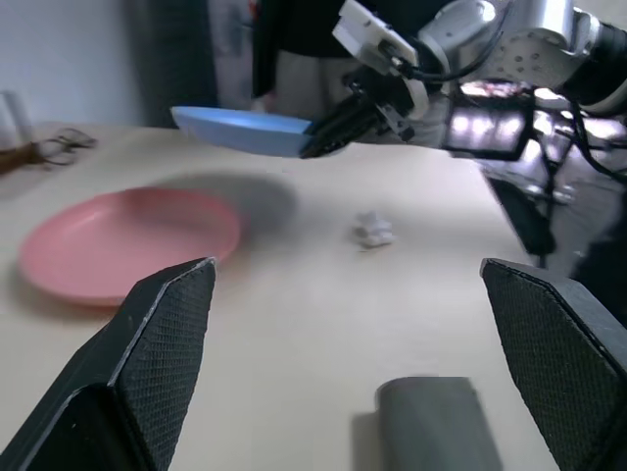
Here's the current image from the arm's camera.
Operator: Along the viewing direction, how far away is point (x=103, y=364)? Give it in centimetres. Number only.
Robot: 5.8
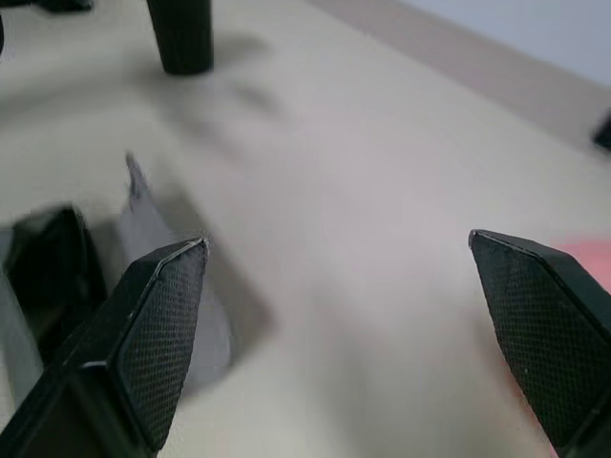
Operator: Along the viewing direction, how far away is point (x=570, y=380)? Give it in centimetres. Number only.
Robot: 6.3
